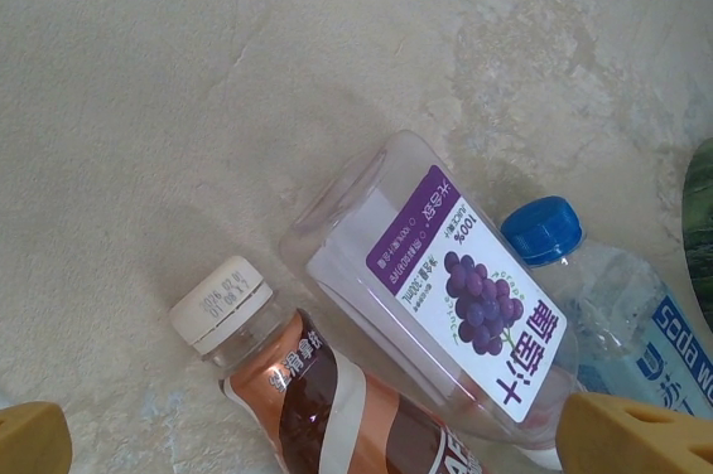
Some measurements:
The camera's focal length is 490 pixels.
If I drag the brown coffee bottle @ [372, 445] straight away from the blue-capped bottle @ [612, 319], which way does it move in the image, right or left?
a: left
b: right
a
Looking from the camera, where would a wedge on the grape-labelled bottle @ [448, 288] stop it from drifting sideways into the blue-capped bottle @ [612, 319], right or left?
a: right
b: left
a
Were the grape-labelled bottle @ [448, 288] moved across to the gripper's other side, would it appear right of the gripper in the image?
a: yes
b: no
b
